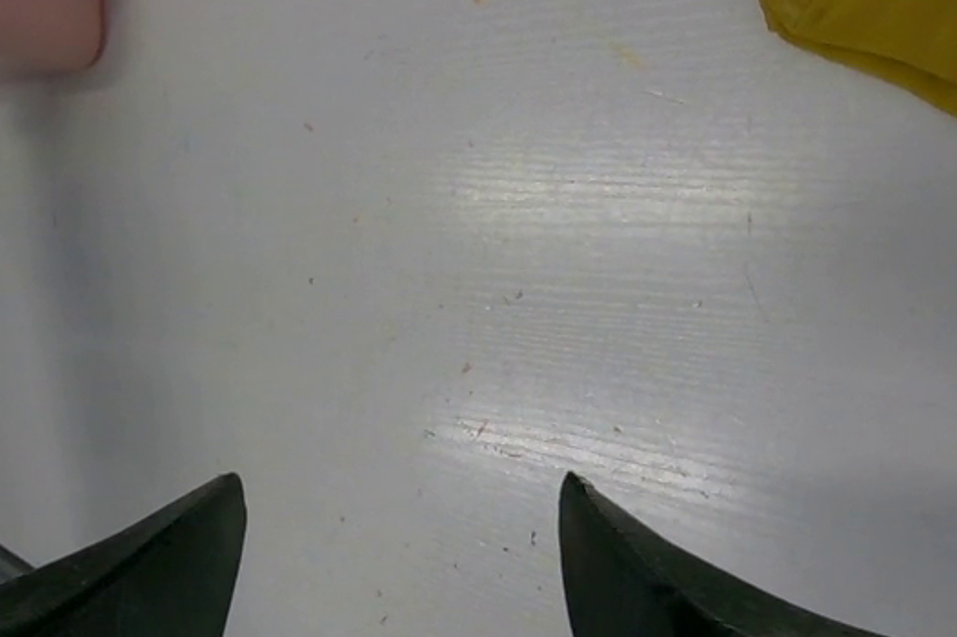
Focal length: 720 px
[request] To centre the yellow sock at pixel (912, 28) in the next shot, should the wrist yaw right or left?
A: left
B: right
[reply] B
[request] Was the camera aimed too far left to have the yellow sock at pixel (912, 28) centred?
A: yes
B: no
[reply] A
